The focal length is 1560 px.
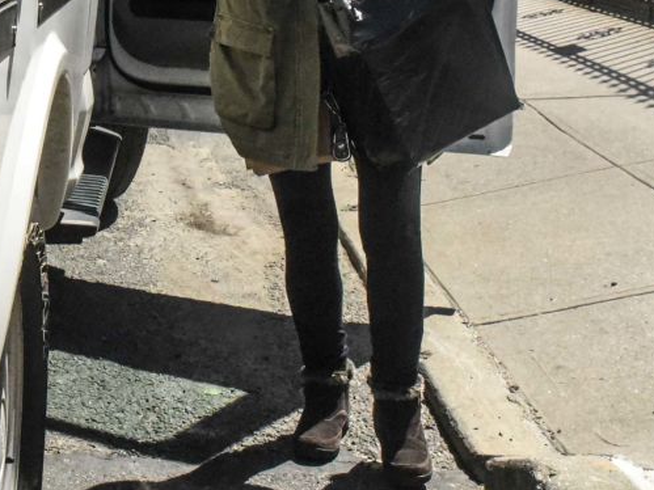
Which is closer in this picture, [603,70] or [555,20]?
[603,70]

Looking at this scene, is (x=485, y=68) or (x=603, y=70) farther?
(x=603, y=70)

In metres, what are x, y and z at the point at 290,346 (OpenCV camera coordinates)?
(-0.12, 0.33, 5.17)

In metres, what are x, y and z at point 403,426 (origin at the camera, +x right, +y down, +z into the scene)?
(0.19, 0.46, 4.08)

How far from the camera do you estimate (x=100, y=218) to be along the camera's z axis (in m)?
4.34

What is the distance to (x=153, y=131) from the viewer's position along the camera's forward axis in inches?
343

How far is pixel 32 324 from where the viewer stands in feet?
10.3

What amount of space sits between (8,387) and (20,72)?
0.60 m

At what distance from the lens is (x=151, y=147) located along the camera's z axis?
8.42m

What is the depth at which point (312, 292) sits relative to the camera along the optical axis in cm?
414

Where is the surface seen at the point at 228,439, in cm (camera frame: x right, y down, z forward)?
(-28, 55, 443)

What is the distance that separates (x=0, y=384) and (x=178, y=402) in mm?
1903

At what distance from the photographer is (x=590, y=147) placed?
731cm

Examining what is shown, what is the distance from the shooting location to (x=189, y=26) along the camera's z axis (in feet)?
17.0

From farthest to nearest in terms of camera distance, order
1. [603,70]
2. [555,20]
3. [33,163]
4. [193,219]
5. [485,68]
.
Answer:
[555,20] > [603,70] > [193,219] > [485,68] > [33,163]

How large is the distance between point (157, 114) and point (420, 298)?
1533mm

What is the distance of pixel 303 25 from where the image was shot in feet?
12.5

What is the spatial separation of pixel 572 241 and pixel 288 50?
7.91ft

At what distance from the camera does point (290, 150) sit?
387cm

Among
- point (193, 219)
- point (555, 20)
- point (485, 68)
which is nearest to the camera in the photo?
point (485, 68)

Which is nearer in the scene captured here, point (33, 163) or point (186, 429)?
point (33, 163)

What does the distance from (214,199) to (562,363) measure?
2682mm

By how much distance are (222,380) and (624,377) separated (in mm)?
1197
